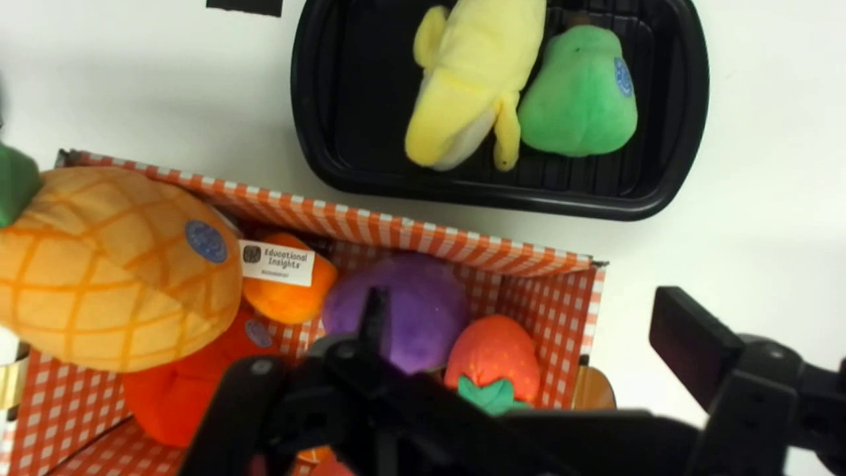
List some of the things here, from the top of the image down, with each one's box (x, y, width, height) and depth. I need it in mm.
1. black tray: [291, 0, 418, 220]; 323 mm
2. yellow plush banana: [405, 0, 141, 171]; 264 mm
3. green plush pear: [518, 25, 120, 132]; 267 mm
4. plush pineapple: [0, 145, 242, 227]; 178 mm
5. red checkered basket: [0, 152, 604, 324]; 261 mm
6. small orange plush fruit: [243, 233, 95, 91]; 272 mm
7. purple plush toy: [322, 254, 147, 120]; 262 mm
8. red plush toy: [122, 308, 157, 140]; 243 mm
9. red plush strawberry: [445, 315, 95, 100]; 238 mm

